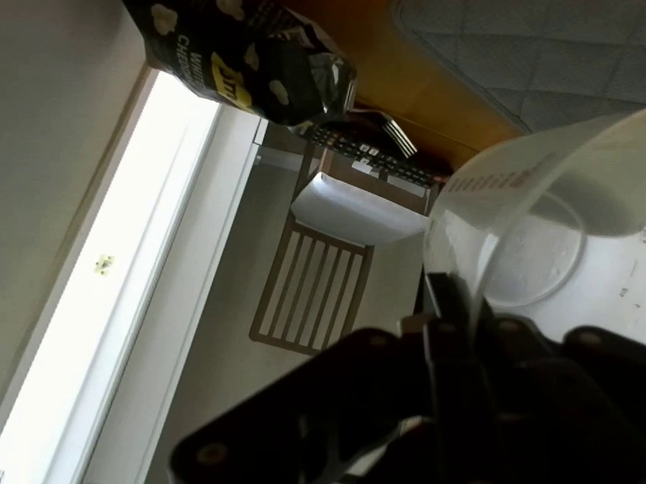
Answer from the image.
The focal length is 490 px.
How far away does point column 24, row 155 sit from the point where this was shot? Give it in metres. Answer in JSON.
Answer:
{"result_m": 0.399}
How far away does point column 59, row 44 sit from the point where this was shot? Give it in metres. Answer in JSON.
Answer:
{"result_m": 0.374}
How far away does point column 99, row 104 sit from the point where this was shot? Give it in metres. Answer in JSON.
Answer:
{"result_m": 0.479}
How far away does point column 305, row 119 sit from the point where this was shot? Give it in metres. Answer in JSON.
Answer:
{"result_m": 0.358}
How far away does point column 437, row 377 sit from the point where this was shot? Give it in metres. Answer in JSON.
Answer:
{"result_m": 0.098}
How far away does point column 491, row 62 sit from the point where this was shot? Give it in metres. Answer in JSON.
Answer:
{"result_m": 0.350}
